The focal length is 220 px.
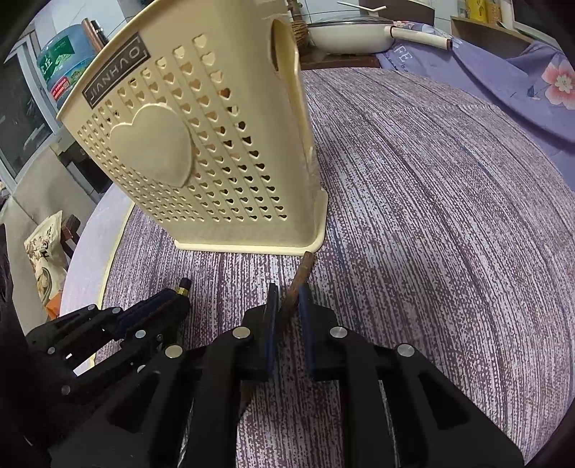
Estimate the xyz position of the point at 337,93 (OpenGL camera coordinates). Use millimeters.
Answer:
(81, 223, -299)

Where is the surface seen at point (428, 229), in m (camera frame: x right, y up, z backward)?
(0.096, 0.002, -0.130)

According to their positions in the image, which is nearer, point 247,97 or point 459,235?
point 247,97

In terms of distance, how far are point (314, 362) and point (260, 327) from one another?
0.094ft

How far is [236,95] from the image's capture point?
0.063 meters

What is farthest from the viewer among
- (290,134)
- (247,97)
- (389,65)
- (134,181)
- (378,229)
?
(389,65)

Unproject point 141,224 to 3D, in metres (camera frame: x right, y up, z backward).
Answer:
(-0.174, 0.009, -0.223)

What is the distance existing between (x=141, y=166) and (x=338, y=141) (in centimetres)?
18.5

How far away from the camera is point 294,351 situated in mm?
111

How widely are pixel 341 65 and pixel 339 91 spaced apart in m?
0.304

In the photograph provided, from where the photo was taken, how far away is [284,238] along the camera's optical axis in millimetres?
139

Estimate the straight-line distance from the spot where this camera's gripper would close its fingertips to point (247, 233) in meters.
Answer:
0.046

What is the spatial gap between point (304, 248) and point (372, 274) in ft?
0.155

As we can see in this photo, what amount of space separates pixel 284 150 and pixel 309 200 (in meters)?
0.039

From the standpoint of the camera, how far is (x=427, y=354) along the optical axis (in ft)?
0.288

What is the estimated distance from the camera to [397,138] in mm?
194

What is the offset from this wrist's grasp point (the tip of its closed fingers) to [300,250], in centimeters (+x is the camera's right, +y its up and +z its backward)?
(0.8, 2.5, -1.5)

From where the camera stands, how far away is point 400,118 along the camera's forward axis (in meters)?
0.216

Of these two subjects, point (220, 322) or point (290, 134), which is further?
point (220, 322)

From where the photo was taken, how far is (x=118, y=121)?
0.072 m

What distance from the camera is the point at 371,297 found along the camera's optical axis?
0.117 meters

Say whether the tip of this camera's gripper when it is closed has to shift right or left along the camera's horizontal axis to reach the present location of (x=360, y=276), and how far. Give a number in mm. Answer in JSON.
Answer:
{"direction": "right", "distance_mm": 43}

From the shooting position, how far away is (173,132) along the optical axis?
7.7 centimetres

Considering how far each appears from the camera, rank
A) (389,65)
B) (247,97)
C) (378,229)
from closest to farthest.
(247,97), (378,229), (389,65)

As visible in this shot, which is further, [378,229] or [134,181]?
[378,229]

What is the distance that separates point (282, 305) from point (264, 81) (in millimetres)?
114

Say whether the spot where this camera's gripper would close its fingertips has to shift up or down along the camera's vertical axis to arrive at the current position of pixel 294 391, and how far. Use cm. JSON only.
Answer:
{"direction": "down", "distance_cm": 4.9}
